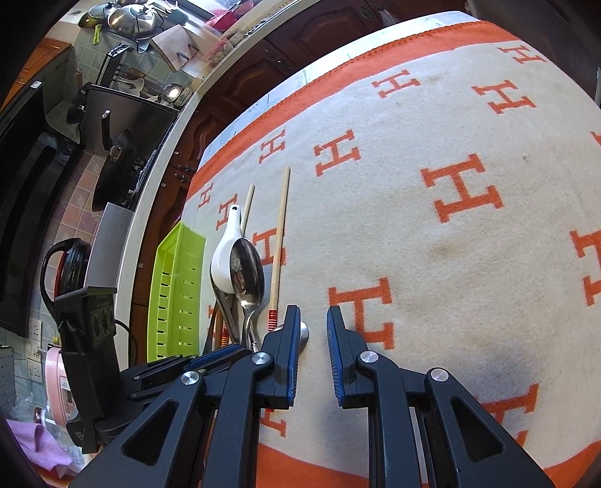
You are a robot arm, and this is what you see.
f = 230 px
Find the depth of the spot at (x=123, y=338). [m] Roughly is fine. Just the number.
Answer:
0.35
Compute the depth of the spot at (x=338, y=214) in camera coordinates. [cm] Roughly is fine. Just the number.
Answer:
18
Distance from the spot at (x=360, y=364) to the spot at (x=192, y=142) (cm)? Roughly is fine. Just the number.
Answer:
83
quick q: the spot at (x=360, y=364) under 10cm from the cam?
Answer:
yes
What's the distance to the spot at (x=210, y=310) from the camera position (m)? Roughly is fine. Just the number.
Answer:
0.26
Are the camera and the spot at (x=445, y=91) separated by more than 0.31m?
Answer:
no
